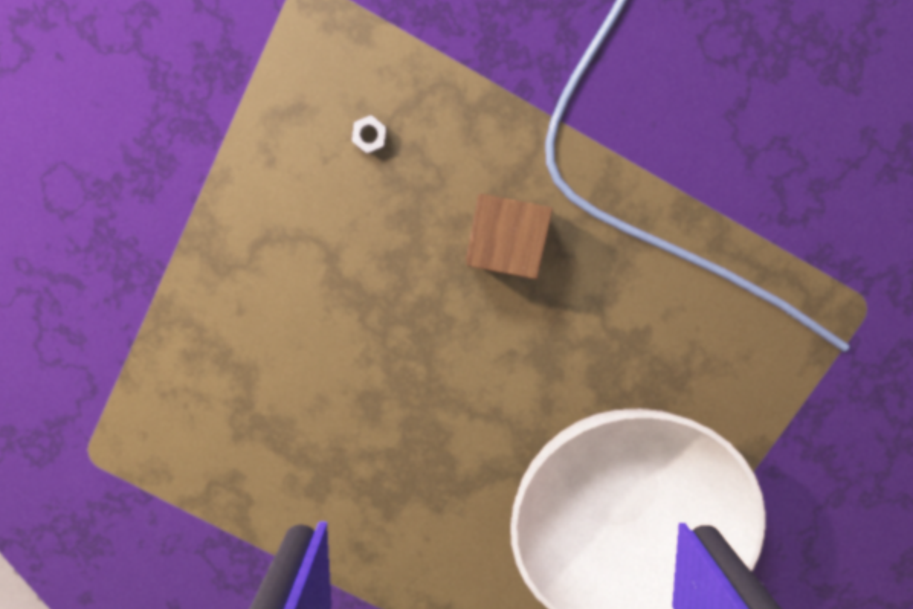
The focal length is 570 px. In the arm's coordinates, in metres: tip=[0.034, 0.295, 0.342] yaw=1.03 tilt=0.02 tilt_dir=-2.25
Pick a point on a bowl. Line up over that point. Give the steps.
Bowl: at (628, 516)
Spot straight below the gripper: (474, 306)
Gap right in the picture: about 0.111 m
Gap up in the picture: about -0.152 m
Picture right, in the arm's axes = (cos(yaw), sin(yaw)) = (cos(1.03), sin(1.03)) = (0.515, 0.857)
Picture up, in the arm's axes = (-sin(yaw), cos(yaw)) = (-0.857, 0.515)
Move = gap right * picture right + gap up * picture up = 0.111 * (0.515, 0.857) + (-0.152) * (-0.857, 0.515) = (0.187, 0.017) m
Goal = tip + move = (0.034, 0.295) + (0.187, 0.017) = (0.221, 0.312) m
Length of the move = sqrt(0.187^2 + 0.017^2) = 0.188 m
Lined up before the move (within 0.02 m)? 0.188 >= 0.02, so no
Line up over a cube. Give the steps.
Cube: at (507, 235)
Spot straight below the gripper: (474, 306)
Gap right in the picture: about 0.018 m
Gap up in the picture: about 0.052 m
Picture right, in the arm's axes = (cos(yaw), sin(yaw)) = (cos(1.03), sin(1.03)) = (0.515, 0.857)
Picture up, in the arm's axes = (-sin(yaw), cos(yaw)) = (-0.857, 0.515)
Move = gap right * picture right + gap up * picture up = 0.018 * (0.515, 0.857) + 0.052 * (-0.857, 0.515) = (-0.035, 0.042) m
Goal = tip + move = (0.034, 0.295) + (-0.035, 0.042) = (-0.001, 0.337) m
Length of the move = sqrt((-0.035)^2 + 0.042^2) = 0.055 m
Lined up before the move (within 0.02 m)? 0.055 >= 0.02, so no
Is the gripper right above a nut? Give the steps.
Nut: at (359, 130)
Spot straight below the gripper: (474, 306)
Gap right in the picture: about -0.073 m
Gap up in the picture: about 0.115 m
Picture right, in the arm's axes = (cos(yaw), sin(yaw)) = (cos(1.03), sin(1.03)) = (0.515, 0.857)
Picture up, in the arm's axes = (-sin(yaw), cos(yaw)) = (-0.857, 0.515)
Move = gap right * picture right + gap up * picture up = -0.073 * (0.515, 0.857) + 0.115 * (-0.857, 0.515) = (-0.136, -0.003) m
Goal = tip + move = (0.034, 0.295) + (-0.136, -0.003) = (-0.102, 0.292) m
Length of the move = sqrt((-0.136)^2 + (-0.003)^2) = 0.136 m
Lined up (within 0.02 m)? 0.136 >= 0.02, so no
